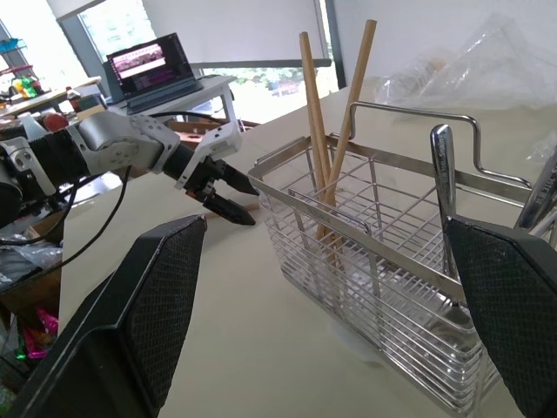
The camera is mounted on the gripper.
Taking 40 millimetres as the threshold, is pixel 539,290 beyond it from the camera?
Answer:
yep
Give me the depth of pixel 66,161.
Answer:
around 372 millimetres
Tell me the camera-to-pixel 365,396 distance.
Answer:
around 250 millimetres
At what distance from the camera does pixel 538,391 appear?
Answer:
around 65 millimetres
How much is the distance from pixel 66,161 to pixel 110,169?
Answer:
around 46 millimetres
